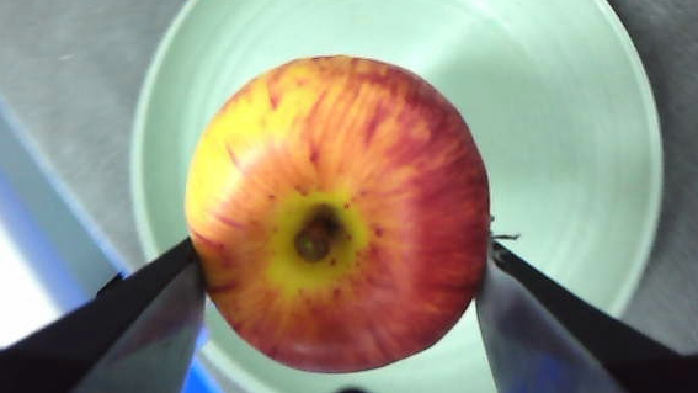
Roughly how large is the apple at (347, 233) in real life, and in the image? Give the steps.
Physical size ≈ 6.3 cm
Edge pixels: (293, 61), (388, 362)
Size in the image = √((388 - 293)² + (362 - 61)²) = 316 px
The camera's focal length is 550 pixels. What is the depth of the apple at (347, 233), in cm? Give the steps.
Depth = focal length × physical size / size in the image = 550 × 6.3 / 316 = 11.0 cm
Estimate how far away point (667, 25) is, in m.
0.21
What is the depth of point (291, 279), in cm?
10.8
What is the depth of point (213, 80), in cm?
23.8
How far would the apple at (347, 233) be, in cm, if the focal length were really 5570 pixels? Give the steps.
Depth = focal length × physical size / size in the image = 5570 × 6.3 / 316 = 111.0 cm
